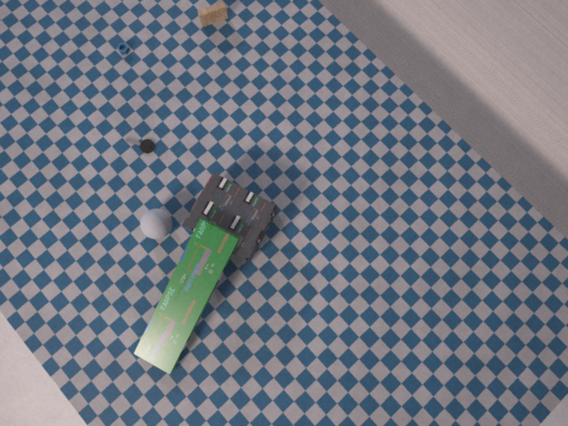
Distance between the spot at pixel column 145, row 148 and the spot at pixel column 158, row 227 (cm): 16.9
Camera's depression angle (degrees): 79
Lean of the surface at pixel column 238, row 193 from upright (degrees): 90
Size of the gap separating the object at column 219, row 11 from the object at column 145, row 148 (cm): 25.3
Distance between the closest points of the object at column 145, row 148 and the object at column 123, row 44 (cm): 17.4
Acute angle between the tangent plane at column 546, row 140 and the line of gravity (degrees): 0
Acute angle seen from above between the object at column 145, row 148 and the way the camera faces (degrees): 90
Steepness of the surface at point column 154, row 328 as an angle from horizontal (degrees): 15
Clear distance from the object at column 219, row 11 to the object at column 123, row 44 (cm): 14.9
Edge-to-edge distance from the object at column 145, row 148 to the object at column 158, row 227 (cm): 11.6
